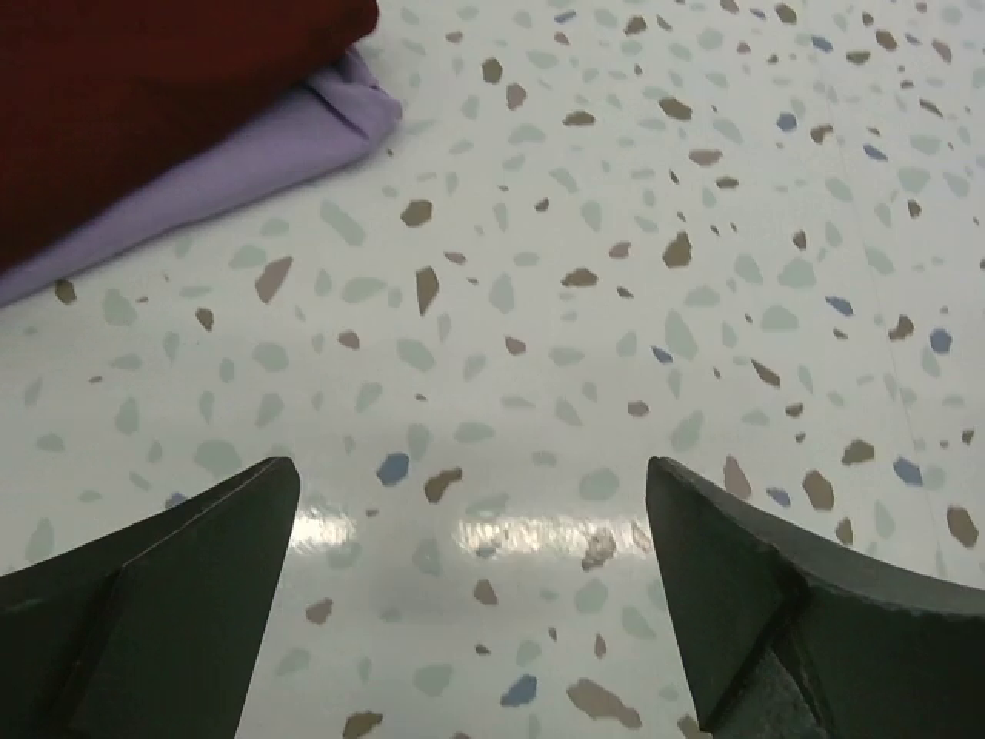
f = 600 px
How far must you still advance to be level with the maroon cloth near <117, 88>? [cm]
18.1
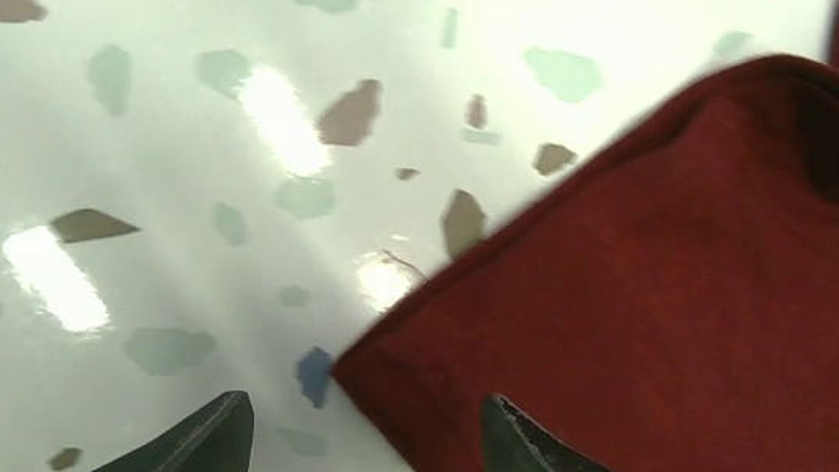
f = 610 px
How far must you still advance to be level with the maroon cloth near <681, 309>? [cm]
3.8
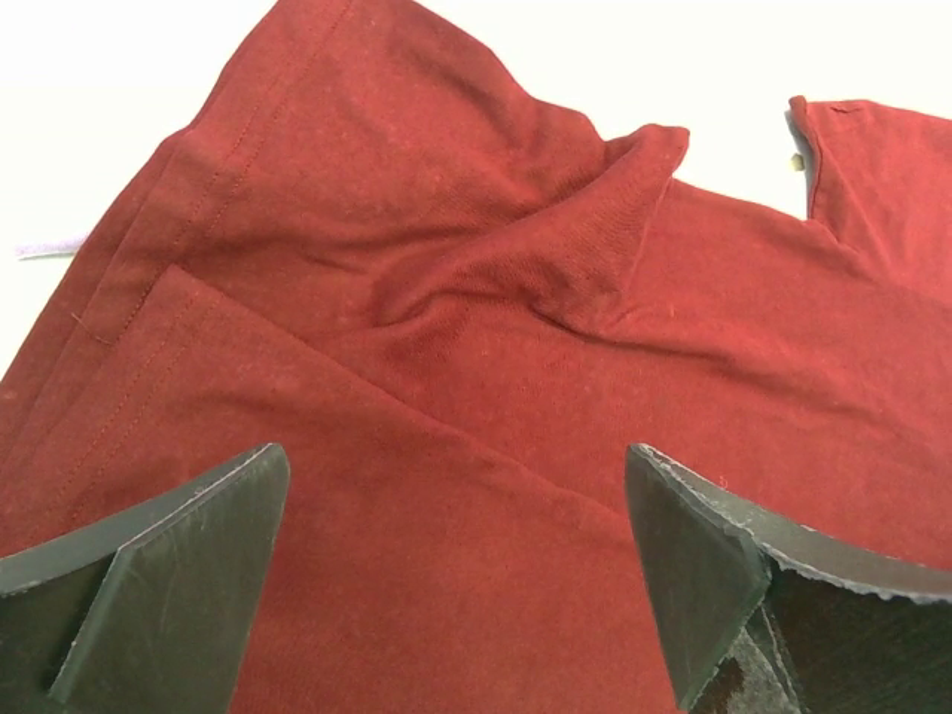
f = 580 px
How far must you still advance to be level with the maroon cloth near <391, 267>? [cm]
10.9
